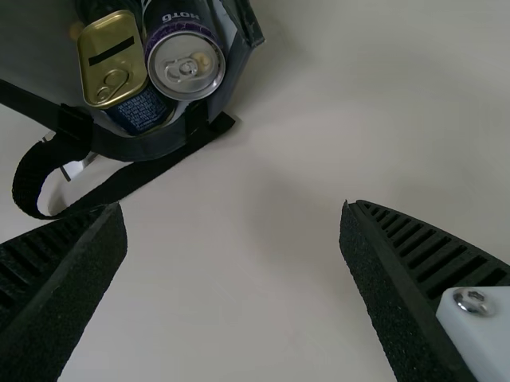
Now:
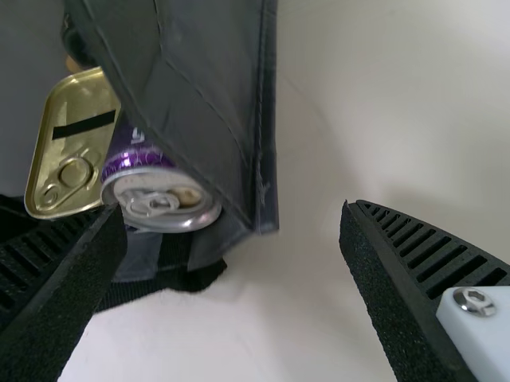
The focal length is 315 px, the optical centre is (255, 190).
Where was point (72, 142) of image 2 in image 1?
[107, 62]
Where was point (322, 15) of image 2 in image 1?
out of view
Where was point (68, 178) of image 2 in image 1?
[111, 82]
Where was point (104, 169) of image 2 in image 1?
[148, 44]
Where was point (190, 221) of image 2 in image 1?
[206, 84]
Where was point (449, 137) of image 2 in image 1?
[363, 14]
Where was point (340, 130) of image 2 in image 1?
[292, 28]
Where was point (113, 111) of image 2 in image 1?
[131, 37]
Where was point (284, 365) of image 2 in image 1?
[287, 165]
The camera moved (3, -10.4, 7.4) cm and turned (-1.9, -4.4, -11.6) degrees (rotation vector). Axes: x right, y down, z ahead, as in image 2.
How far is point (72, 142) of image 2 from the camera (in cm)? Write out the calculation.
Same point in image 1: (107, 62)
Lens distortion: small
Corrected for the turn = (107, 62) rotated by (1.9, 4.4, 11.6) degrees = (162, 29)
Shift in y = 29 − 142 = -113 px
Pixels from centre = 29 − 190 = -161 px
Depth = (focal length × move down − pixels from centre × move ahead) ÷ shift = (315 × (-10.4) − (-161) × 7.4) ÷ (-113) = (-3276 − (-1191.4)) ÷ (-113) = -2084.6 ÷ (-113) = 18.4 cm
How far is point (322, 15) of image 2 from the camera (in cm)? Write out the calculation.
Same point in image 1: out of view, so can't triangulate
Depth by eye ≈ 23.3 cm
